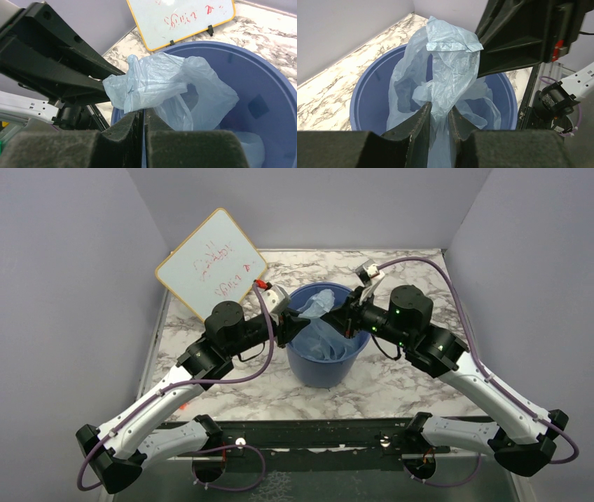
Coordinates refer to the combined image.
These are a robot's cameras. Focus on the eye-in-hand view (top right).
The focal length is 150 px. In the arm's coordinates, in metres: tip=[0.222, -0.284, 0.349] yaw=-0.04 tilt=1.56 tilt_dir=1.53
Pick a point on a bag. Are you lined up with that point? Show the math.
Bag: at (447, 63)
Spot straight below the gripper: (439, 104)
Gap right in the picture ≈ 0.005 m
Gap up in the picture ≈ 0.015 m
Picture right, in the arm's axes = (cos(yaw), sin(yaw)) = (cos(-0.04), sin(-0.04)) = (0.999, -0.040)
Picture up, in the arm's axes = (-sin(yaw), cos(yaw)) = (0.040, 0.999)
Move = gap right × picture right + gap up × picture up = 0.005 × (0.999, -0.040) + 0.015 × (0.040, 0.999) = (0.006, 0.015) m
Goal = tip + move = (0.222, -0.284) + (0.006, 0.015) = (0.228, -0.269) m
Distance to move = √(0.006² + 0.015²) = 0.016 m
Lined up (within 0.02 m)? 0.016 < 0.02, so yes
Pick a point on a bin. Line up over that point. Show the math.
Bin: at (367, 101)
Spot straight below the gripper: (439, 104)
Gap right in the picture ≈ -0.115 m
Gap up in the picture ≈ 0.053 m
Picture right, in the arm's axes = (cos(yaw), sin(yaw)) = (cos(-0.04), sin(-0.04)) = (0.999, -0.040)
Picture up, in the arm's axes = (-sin(yaw), cos(yaw)) = (0.040, 0.999)
Move = gap right × picture right + gap up × picture up = -0.115 × (0.999, -0.040) + 0.053 × (0.040, 0.999) = (-0.113, 0.058) m
Goal = tip + move = (0.222, -0.284) + (-0.113, 0.058) = (0.109, -0.226) m
Distance to move = √((-0.113)² + 0.058²) = 0.127 m
Lined up before moving (within 0.02 m)? 0.127 ≥ 0.02, so no
